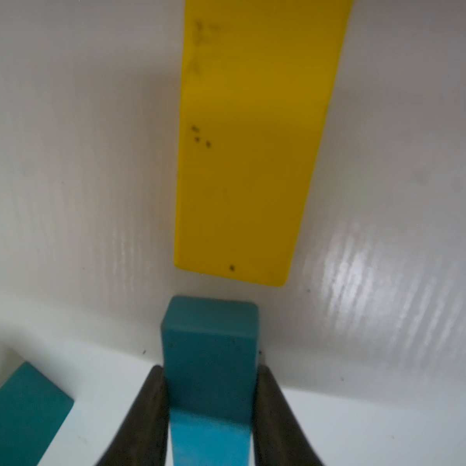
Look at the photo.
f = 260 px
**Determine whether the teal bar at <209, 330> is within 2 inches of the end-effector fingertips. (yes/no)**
yes

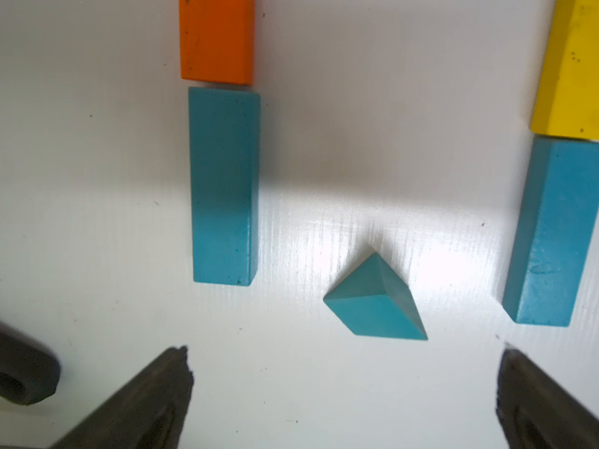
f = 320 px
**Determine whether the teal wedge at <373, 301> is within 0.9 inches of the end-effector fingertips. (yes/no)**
no

